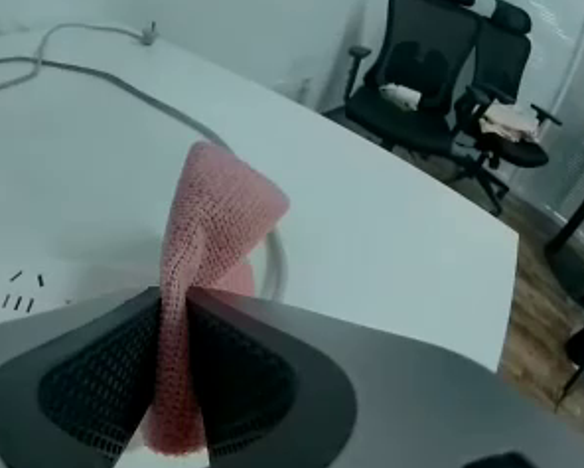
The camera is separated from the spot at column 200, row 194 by 11 cm.
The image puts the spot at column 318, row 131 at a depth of 36 cm.
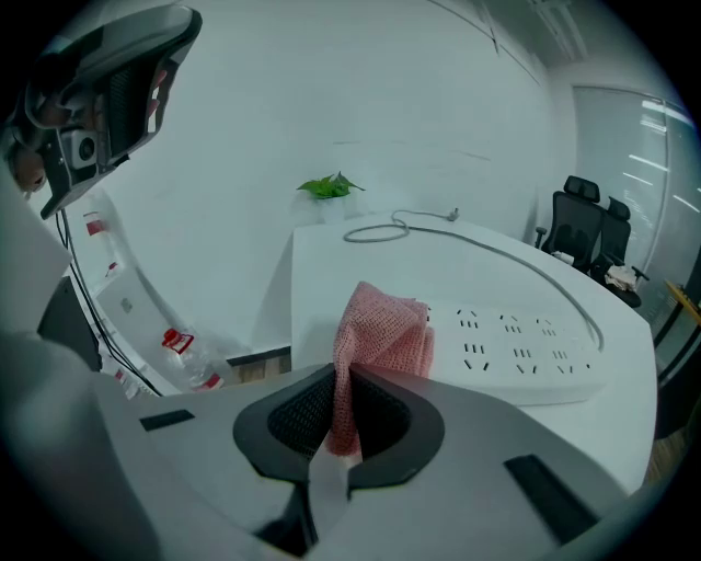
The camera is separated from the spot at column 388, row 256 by 32 cm.
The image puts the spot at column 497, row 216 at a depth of 97 cm.
